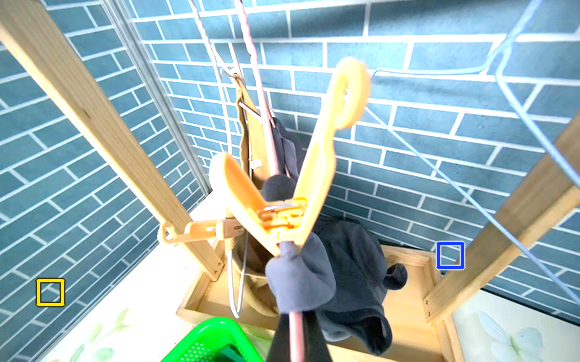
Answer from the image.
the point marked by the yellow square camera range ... 501mm
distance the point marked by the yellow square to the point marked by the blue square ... 967mm
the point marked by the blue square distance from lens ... 471mm
